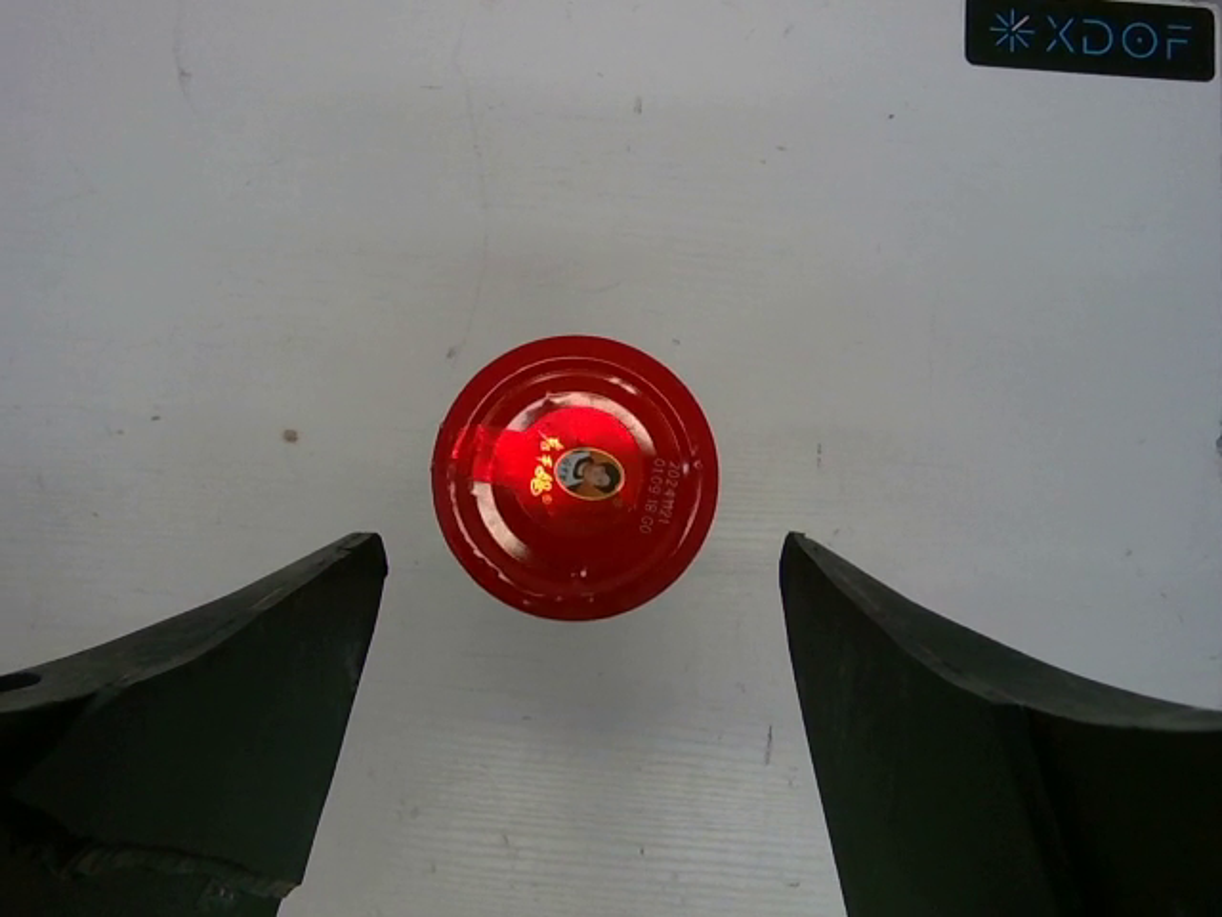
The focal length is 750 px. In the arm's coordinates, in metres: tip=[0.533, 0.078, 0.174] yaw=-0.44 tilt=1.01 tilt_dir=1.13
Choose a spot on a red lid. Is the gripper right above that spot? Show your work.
Red lid: pixel (575, 457)
Spot straight below the gripper: (582, 554)
Offset right in the image ≈ -0.002 m
Offset up in the image ≈ 0.022 m
Image right, in the arm's axes = (cos(yaw), sin(yaw)) = (cos(-0.44), sin(-0.44)) = (0.905, -0.426)
Image up, in the arm's axes = (-sin(yaw), cos(yaw)) = (0.426, 0.905)
Move = offset right × image right + offset up × image up = -0.002 × (0.905, -0.426) + 0.022 × (0.426, 0.905) = (0.008, 0.021) m
New position = tip + move = (0.533, 0.078) + (0.008, 0.021) = (0.541, 0.099) m
Length of the move = √(0.008² + 0.021²) = 0.022 m
Lined up (within 0.02 m)? 0.022 ≥ 0.02, so no
